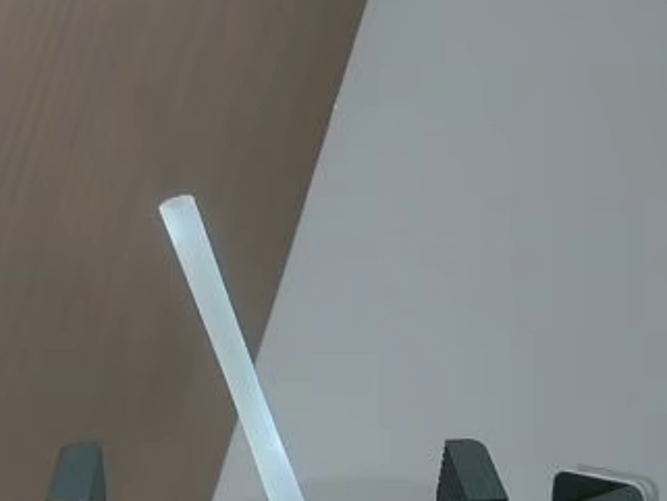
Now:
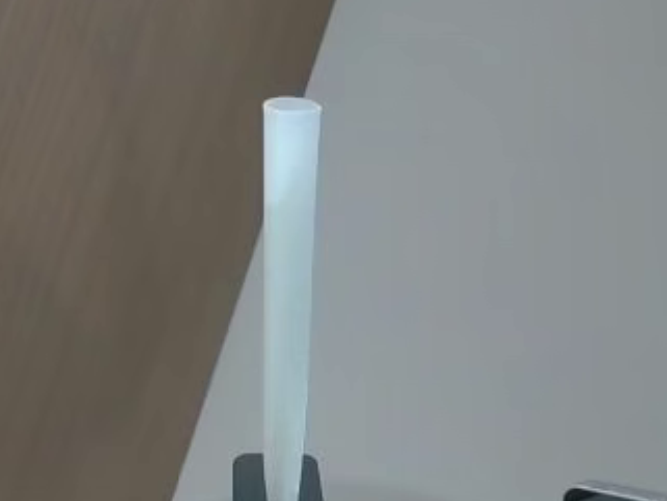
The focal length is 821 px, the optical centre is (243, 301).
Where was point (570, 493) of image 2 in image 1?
[559, 477]
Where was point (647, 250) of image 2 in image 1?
[659, 252]
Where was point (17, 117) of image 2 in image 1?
[71, 145]
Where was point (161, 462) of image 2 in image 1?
[201, 455]
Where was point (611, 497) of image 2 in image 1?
[594, 479]
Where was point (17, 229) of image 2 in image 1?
[72, 245]
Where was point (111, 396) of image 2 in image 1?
[155, 393]
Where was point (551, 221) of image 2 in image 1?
[568, 226]
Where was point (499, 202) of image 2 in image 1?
[518, 208]
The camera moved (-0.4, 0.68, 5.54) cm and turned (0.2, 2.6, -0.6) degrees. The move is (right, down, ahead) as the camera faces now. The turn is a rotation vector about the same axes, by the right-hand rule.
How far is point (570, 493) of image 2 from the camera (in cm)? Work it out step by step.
Match in image 1: (559, 477)
Lens distortion: small
With the camera's turn undone = (559, 477) rotated by (-0.2, -2.6, 0.6) degrees = (515, 480)
Shift in x = 515 - 570 = -55 px
Pixels from centre = 515 - 243 = 272 px
Depth = (focal length * move right - pixels from centre * move ahead) / shift = (821 * (-0.4) - 272 * 5.54) / (-55) = (-328.4 - 1506.88) / (-55) = -1835.28 / (-55) = 33.4 cm
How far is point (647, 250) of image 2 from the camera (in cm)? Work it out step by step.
Match in image 1: (659, 252)
Lens distortion: small
With the camera's turn undone = (659, 252) rotated by (-0.2, -2.6, 0.6) degrees = (614, 260)
Shift in x = 614 - 647 = -33 px
Pixels from centre = 614 - 243 = 371 px
Depth = (focal length * move right - pixels from centre * move ahead) / shift = (821 * (-0.4) - 371 * 5.54) / (-33) = (-328.4 - 2055.34) / (-33) = -2383.74 / (-33) = 72.2 cm
